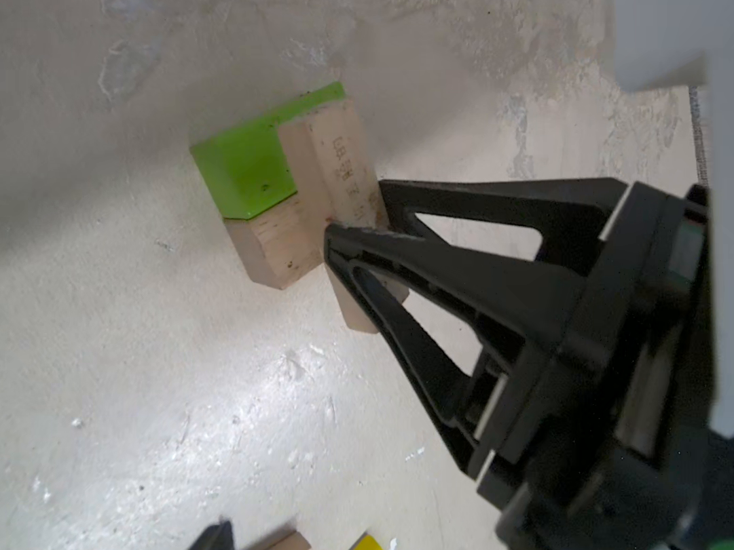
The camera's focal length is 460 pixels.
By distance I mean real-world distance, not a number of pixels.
Q: How far apart, point to point, are the spot at pixel (322, 304) and the spot at pixel (345, 404)?
A: 0.053 metres.
Q: Depth to the spot at pixel (582, 368), please.
A: 0.095 metres.
Q: If you measured from the camera, would the spot at pixel (560, 100) or the spot at pixel (538, 209) be closer?
A: The spot at pixel (538, 209).
Q: Which is closer to the camera if you compare the spot at pixel (345, 404) and the spot at pixel (714, 516)?
A: The spot at pixel (714, 516).
